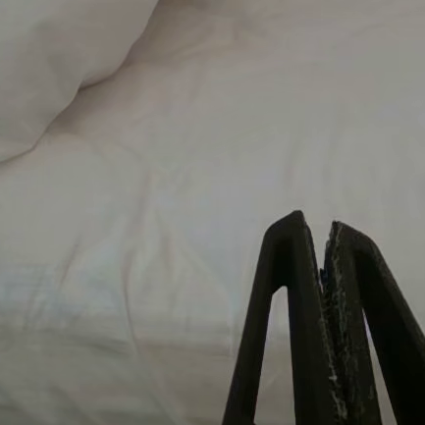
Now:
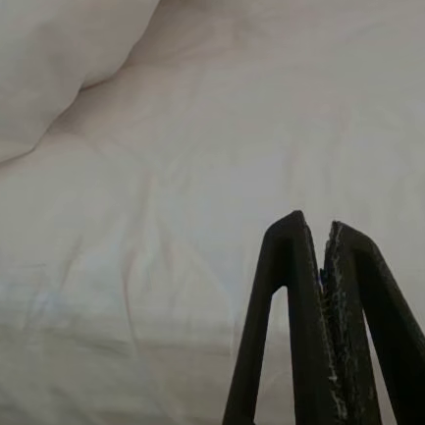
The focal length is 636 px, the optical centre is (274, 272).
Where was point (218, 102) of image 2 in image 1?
[218, 101]
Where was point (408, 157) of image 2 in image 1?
[408, 156]
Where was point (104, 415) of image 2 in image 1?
[103, 415]
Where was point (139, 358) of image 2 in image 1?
[139, 358]
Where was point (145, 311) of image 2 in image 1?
[145, 311]
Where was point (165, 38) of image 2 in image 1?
[165, 37]
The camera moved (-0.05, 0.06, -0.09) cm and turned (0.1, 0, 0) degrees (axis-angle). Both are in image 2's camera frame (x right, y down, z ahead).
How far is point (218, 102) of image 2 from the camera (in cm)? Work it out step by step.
Same point in image 1: (218, 101)
Lens distortion: small
Without the rotation = (218, 101) rotated by (-0.1, 0, 0) degrees = (218, 102)
Disparity in x = 218 - 218 = 0 px, too small to triangulate
Estimated depth: about 49.7 cm
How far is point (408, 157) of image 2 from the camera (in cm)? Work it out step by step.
Same point in image 1: (408, 156)
Lens distortion: small
Without the rotation = (408, 156) rotated by (-0.1, 0, 0) degrees = (408, 157)
Disparity in x = 408 - 408 = 0 px, too small to triangulate
Estimated depth: about 42.7 cm
